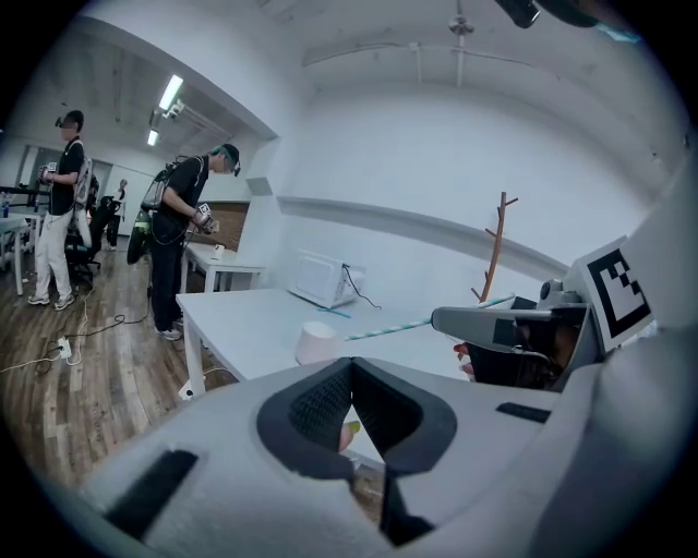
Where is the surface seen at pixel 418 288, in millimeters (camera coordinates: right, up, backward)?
(520, -76, -1193)

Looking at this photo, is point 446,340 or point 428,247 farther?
point 428,247

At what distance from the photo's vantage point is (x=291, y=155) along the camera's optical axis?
4.935 ft

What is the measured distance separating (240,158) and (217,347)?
121.01 inches

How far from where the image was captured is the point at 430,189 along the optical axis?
3.412ft

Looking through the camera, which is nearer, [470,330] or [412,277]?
[470,330]

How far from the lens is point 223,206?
2.275 meters

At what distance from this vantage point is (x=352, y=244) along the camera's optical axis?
1.392 m

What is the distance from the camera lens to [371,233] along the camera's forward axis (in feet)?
4.380

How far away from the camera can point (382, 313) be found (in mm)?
1044

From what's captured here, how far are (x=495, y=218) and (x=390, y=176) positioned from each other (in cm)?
82.9

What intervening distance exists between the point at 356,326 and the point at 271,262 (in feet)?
4.586

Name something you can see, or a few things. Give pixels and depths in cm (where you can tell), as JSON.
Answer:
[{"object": "cup", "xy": [319, 343], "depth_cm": 35.0}, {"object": "straw", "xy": [404, 326]}]

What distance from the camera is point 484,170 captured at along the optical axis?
89.3cm

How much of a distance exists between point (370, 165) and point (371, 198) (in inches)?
12.71

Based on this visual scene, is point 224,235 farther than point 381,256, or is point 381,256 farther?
point 224,235

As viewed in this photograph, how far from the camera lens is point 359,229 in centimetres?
137.2

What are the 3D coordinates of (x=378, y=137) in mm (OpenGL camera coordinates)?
(257, 1234, -1173)
